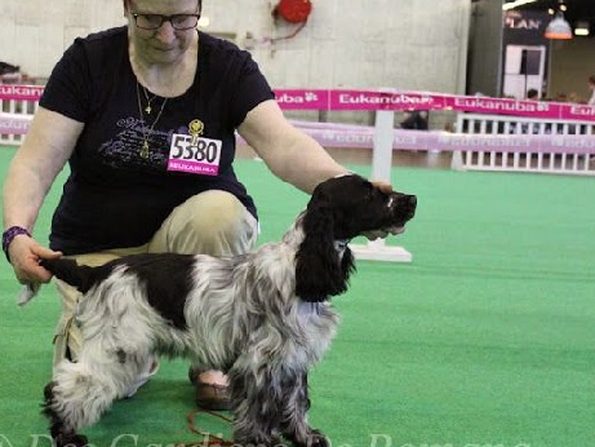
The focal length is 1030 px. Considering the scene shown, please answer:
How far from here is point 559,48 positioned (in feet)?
138

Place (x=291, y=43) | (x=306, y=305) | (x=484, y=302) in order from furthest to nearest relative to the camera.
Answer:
1. (x=291, y=43)
2. (x=484, y=302)
3. (x=306, y=305)

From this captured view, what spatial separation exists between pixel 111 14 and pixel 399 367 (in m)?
18.4

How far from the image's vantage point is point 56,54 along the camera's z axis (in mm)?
20957

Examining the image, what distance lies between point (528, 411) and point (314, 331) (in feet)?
2.88

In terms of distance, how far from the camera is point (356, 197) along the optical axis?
235 cm

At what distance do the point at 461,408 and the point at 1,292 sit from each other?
7.35 feet

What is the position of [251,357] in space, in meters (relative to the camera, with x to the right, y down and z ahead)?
(-0.11, 0.31, 2.42)

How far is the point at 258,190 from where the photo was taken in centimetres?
1007

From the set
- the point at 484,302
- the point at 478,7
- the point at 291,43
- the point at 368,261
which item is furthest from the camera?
the point at 478,7

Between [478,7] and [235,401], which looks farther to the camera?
[478,7]

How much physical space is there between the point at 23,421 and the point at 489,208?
7.14 m

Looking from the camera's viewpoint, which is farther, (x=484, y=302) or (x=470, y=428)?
(x=484, y=302)

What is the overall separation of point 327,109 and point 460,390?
4464mm

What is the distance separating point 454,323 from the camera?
13.8 feet

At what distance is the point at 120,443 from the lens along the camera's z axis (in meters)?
2.55

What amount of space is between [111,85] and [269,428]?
3.45 feet

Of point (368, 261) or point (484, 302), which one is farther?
point (368, 261)

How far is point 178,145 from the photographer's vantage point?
2.86m

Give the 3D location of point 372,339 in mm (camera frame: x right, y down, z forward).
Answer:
(277, 429, 3831)

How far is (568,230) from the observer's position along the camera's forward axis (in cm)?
787

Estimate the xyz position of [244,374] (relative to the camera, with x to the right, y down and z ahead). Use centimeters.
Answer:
(-13, 36, 244)

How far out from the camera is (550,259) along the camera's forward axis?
246 inches
